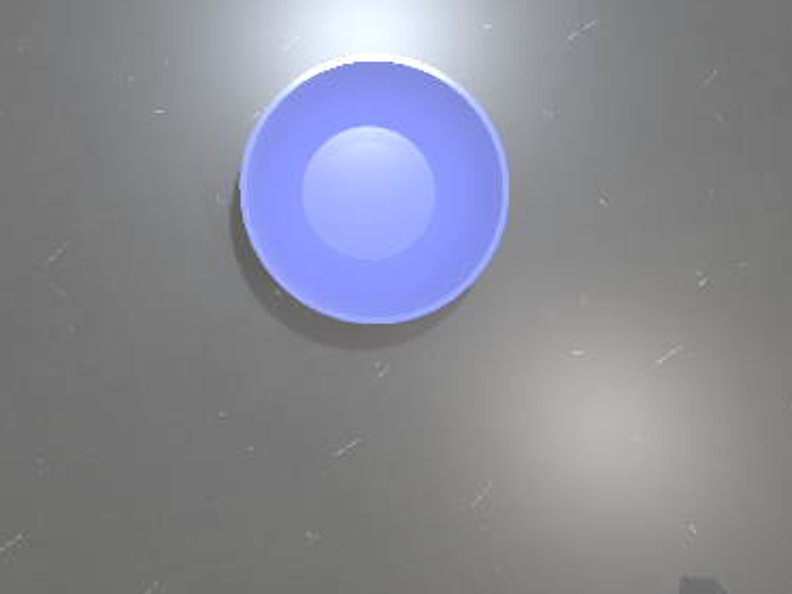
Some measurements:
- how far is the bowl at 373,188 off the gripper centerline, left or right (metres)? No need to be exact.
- right 0.02 metres
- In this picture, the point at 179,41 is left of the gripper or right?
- left
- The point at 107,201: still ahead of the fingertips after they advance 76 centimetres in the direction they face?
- no
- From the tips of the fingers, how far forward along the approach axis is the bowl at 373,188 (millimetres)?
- ~313 millimetres
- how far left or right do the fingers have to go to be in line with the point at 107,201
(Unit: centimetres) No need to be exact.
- left 11 centimetres
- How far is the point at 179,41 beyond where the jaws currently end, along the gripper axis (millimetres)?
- ~331 millimetres
